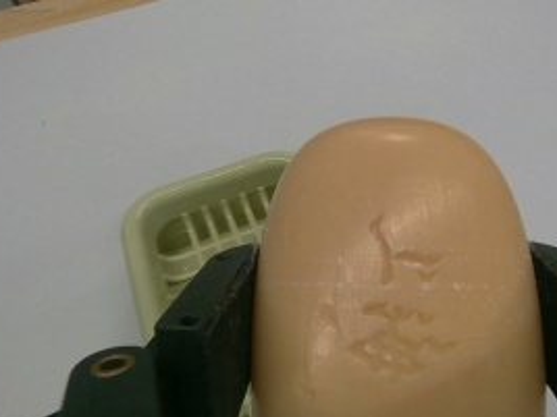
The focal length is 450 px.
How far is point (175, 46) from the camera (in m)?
0.283
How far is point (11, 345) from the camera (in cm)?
18.5
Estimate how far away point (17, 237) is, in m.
0.211
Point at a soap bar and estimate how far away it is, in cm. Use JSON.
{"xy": [400, 368], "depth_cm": 6.7}
